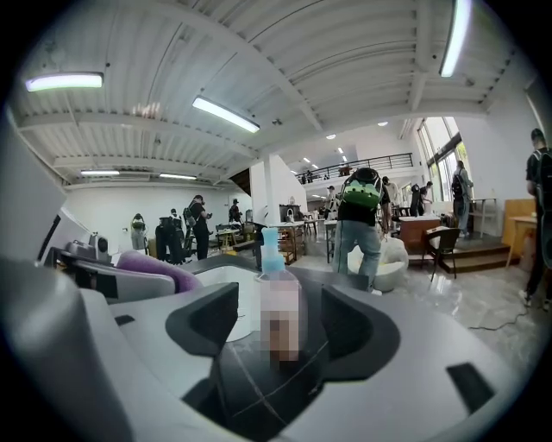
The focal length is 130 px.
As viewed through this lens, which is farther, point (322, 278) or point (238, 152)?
point (238, 152)

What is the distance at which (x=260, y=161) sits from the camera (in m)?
3.600

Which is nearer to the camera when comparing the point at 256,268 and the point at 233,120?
the point at 256,268

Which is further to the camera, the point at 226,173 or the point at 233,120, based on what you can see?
the point at 226,173

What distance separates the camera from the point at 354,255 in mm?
1600

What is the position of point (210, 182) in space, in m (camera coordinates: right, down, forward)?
(-2.671, -1.524, 4.643)

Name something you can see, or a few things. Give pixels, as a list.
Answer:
- dispenser (277, 297)

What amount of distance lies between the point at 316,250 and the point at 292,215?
1024 millimetres

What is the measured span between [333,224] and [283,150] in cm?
223.8

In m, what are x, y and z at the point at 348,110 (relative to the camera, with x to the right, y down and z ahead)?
(1.339, -2.175, 1.903)

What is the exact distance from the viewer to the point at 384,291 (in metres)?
1.169

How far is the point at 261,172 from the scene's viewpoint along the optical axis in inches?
165.65

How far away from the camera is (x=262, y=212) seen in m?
4.219

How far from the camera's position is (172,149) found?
8.344 ft

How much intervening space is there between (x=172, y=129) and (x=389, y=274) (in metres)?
4.043

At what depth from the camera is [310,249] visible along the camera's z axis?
9.510ft

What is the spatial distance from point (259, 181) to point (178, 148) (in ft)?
8.296

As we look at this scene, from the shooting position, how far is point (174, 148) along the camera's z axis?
253.6 cm
